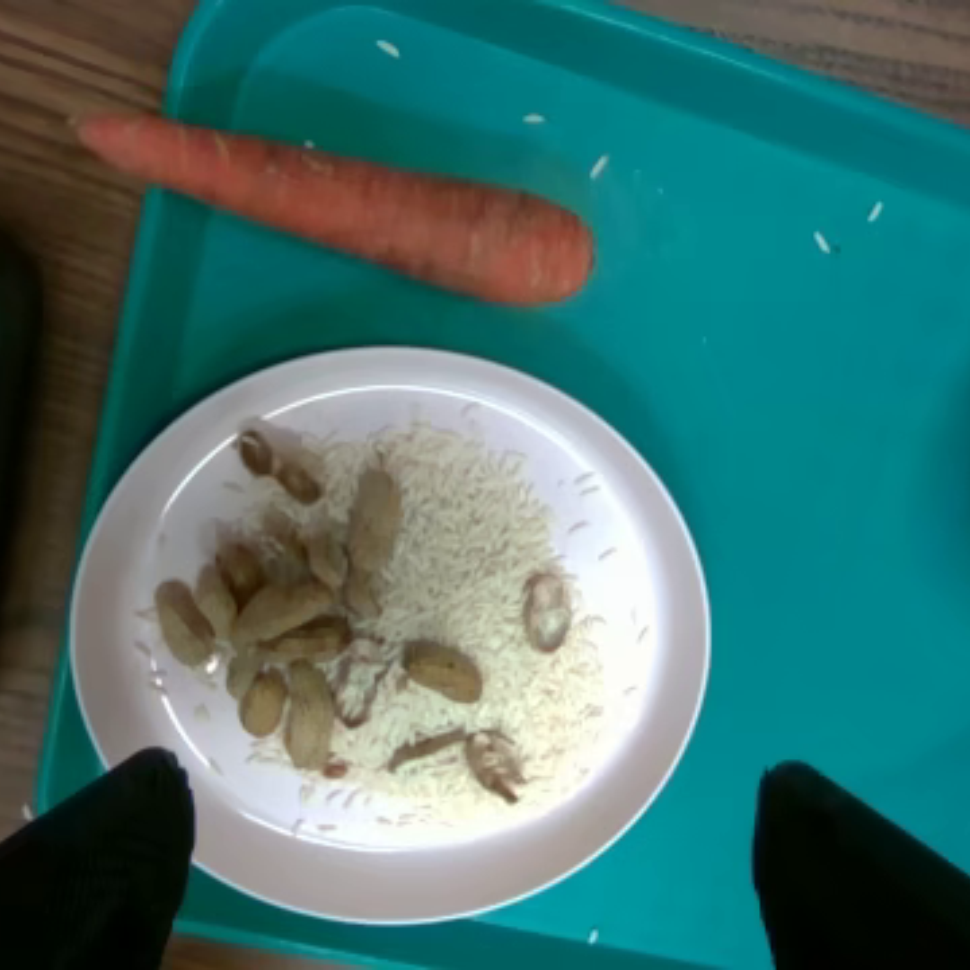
In the actual world, the white bowl at [362, 871] is how far from the orange carrot at [478, 238], in centimetres? Return JSON.
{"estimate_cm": 20.5}
the orange carrot or the white bowl at [362, 871] nearer to camera
Return JSON.
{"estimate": "orange carrot"}
Need to know how long the orange carrot is before moving on. (Unit: centimetres) Return JSON.
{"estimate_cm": 12.8}
What would you say the width of the orange carrot is, in centimetres? Return JSON.
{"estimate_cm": 2.1}
